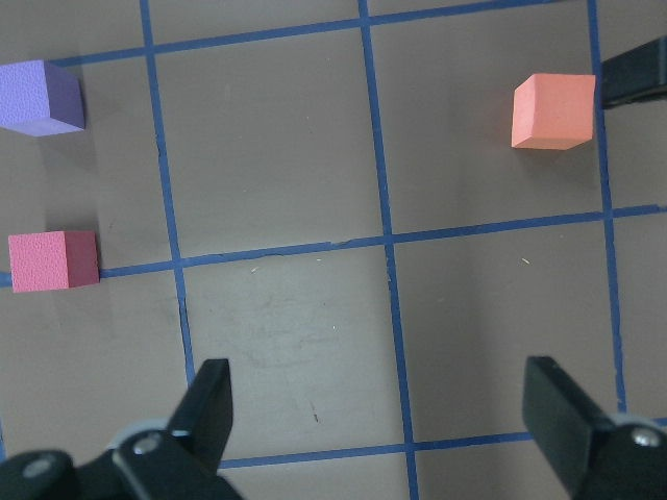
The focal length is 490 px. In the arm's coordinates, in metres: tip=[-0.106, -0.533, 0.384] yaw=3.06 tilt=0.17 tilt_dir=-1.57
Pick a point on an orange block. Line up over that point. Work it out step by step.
Orange block: at (552, 119)
Where the gripper would land: (366, 270)
Offset right in the picture: about 0.181 m
Offset up in the picture: about 0.148 m
Picture right, in the arm's axes = (cos(yaw), sin(yaw)) = (cos(3.06), sin(3.06)) = (-0.997, 0.082)
Picture up, in the arm's axes = (-sin(yaw), cos(yaw)) = (-0.082, -0.997)
Move = offset right * picture right + offset up * picture up = 0.181 * (-0.997, 0.082) + 0.148 * (-0.082, -0.997) = (-0.193, -0.133) m
New position = tip + move = (-0.106, -0.533) + (-0.193, -0.133) = (-0.299, -0.666) m
Distance to move = sqrt((-0.193)^2 + (-0.133)^2) = 0.234 m
Lined up to begin with (within 0.02 m)? 0.234 >= 0.02, so no
